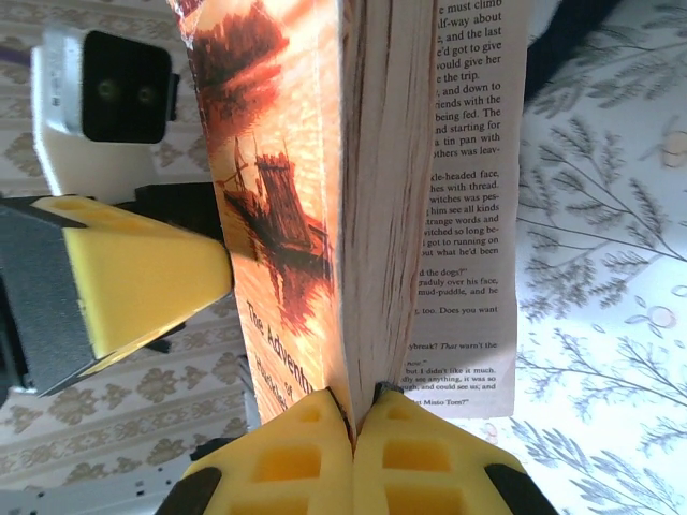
* **depth margin the spot at pixel (216, 428) over the spot at pixel (52, 221):** 73.3 centimetres
* **the spot at pixel (141, 197) camera range:** 18.4 centimetres
* **real distance the spot at pixel (661, 289) to the spot at pixel (216, 428):** 84.3 centimetres
